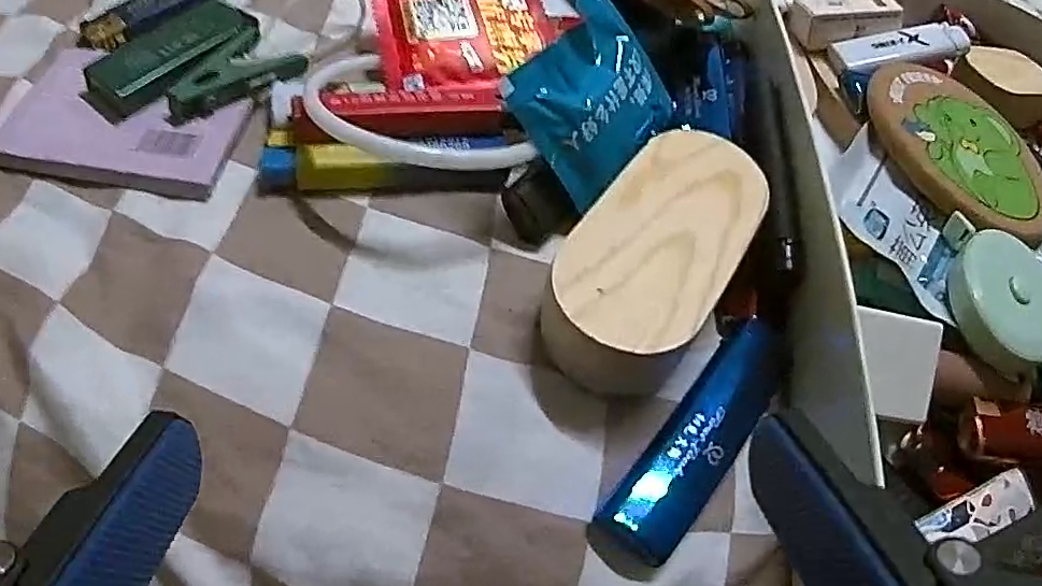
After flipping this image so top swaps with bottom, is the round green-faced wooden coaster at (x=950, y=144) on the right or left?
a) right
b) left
a)

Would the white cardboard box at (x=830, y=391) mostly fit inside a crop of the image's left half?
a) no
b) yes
a)

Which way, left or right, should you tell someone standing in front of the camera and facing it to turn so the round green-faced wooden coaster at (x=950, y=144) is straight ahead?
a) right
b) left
b)

